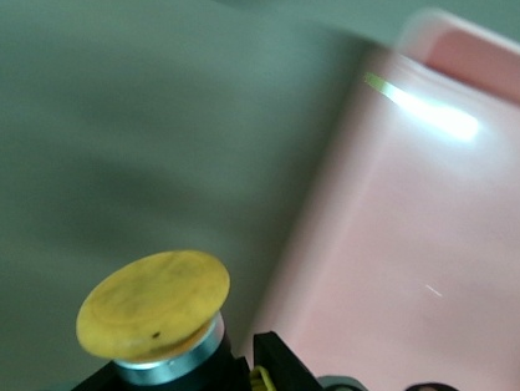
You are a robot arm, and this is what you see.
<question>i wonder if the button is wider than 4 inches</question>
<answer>no</answer>
